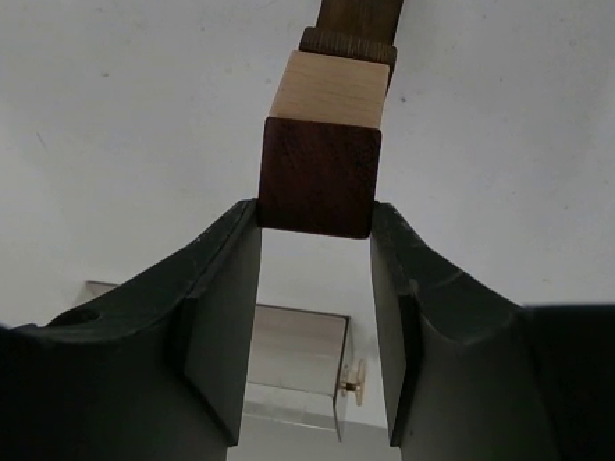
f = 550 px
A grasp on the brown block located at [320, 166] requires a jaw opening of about 3cm.
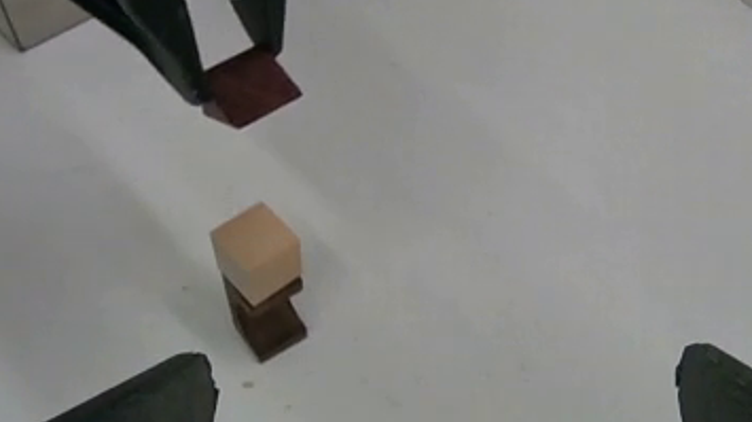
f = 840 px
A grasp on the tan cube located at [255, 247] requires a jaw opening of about 4cm.
